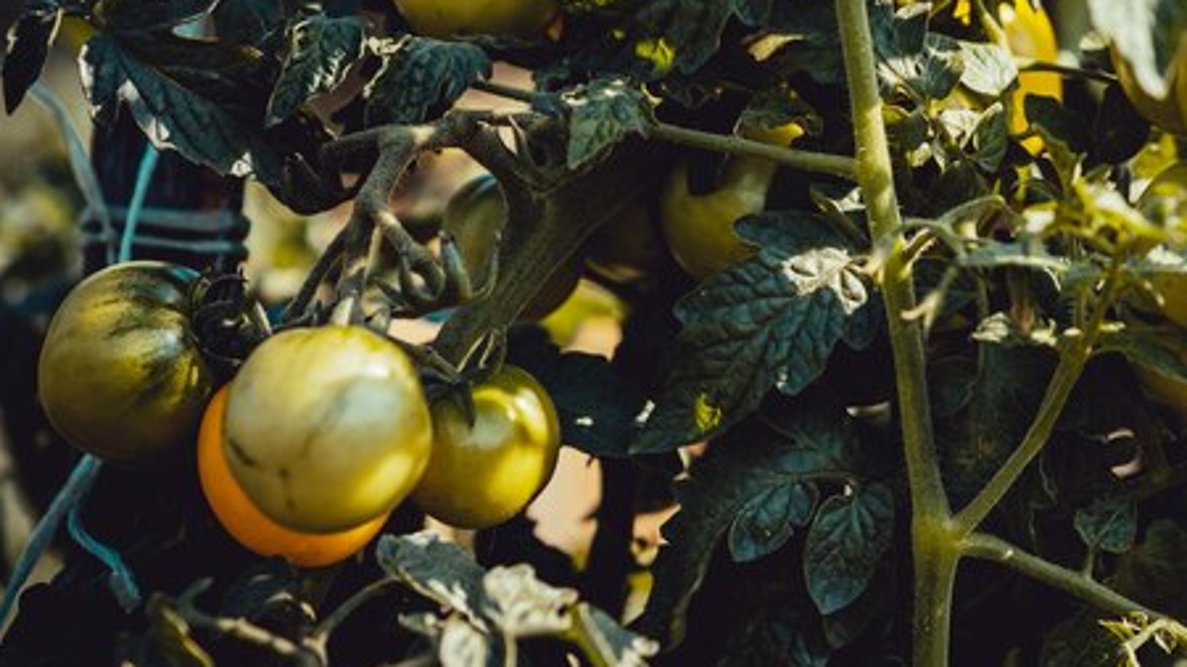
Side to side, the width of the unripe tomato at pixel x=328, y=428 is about 6 centimeters.
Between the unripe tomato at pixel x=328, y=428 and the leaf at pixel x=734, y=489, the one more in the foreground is the unripe tomato.
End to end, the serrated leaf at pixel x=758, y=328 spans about 10 centimeters.
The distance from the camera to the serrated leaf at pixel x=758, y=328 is 80 centimeters.
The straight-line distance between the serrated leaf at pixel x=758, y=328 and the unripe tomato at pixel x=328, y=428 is 15 centimeters.
